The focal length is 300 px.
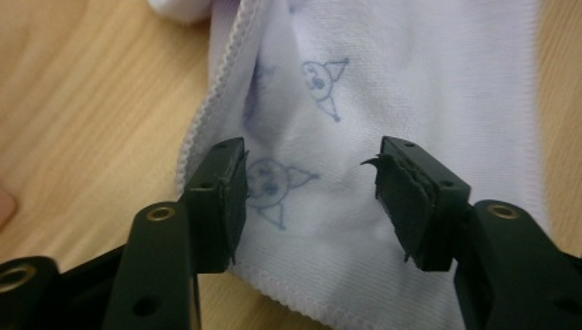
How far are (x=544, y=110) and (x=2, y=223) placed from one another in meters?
0.23

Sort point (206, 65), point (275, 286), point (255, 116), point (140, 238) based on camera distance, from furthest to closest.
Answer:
point (206, 65)
point (255, 116)
point (275, 286)
point (140, 238)

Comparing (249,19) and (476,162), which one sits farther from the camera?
(476,162)

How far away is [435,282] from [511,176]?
0.06 meters

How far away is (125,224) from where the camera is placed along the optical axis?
11.3 cm

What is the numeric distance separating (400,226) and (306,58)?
79 mm

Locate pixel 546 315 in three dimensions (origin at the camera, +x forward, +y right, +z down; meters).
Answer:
(0.046, 0.040, 0.023)

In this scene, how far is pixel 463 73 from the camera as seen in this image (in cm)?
14.2

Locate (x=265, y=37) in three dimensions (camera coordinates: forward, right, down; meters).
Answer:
(0.122, -0.010, -0.052)

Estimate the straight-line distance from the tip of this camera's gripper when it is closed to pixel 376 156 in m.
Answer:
0.02

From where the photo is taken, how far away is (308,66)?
0.413ft

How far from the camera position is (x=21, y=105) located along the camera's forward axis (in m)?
0.13

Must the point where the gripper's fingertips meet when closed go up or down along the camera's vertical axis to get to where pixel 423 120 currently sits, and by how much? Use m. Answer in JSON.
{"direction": "up", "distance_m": 0.021}

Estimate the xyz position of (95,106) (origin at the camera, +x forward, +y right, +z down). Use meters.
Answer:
(0.130, -0.086, -0.026)

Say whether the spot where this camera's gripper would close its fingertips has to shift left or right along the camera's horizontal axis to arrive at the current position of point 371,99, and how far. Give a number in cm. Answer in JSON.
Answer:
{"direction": "right", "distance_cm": 2.3}

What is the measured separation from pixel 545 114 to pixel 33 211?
8.70 inches

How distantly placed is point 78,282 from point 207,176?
0.04 meters

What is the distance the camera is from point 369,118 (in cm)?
12.1

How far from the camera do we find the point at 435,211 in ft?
0.24

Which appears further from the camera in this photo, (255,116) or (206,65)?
(206,65)

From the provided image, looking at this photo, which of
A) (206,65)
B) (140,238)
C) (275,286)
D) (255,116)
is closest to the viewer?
(140,238)

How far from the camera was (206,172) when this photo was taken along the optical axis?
0.265 feet

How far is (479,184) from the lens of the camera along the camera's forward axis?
12.0cm

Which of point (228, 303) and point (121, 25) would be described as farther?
point (121, 25)

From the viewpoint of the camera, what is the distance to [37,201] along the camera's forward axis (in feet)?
0.38

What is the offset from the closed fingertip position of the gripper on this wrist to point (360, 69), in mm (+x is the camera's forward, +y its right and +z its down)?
(15, 20, -43)

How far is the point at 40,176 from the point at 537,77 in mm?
225
